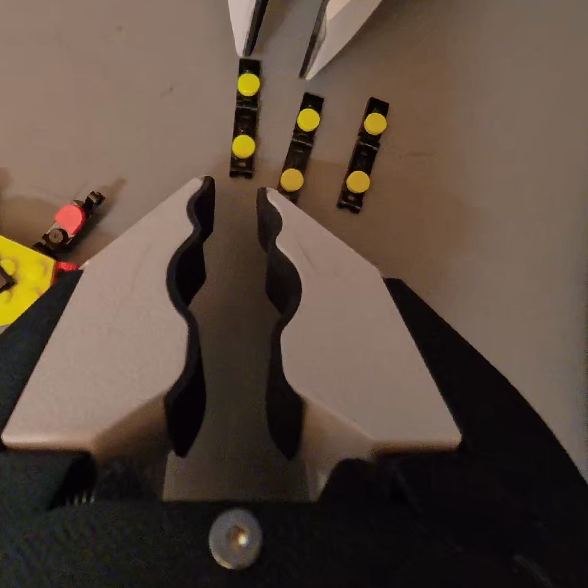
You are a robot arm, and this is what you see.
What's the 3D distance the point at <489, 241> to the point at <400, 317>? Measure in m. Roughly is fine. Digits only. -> 0.11
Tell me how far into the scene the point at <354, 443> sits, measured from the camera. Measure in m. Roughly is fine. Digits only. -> 0.07
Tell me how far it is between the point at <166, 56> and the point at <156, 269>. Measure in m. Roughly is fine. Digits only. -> 0.10
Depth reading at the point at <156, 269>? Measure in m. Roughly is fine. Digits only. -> 0.09
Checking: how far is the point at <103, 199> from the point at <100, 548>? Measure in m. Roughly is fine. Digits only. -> 0.11
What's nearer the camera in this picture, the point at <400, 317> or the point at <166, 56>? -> point at <400, 317>
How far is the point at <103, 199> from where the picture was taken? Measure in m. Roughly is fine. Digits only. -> 0.14
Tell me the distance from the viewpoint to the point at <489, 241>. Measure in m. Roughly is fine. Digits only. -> 0.18
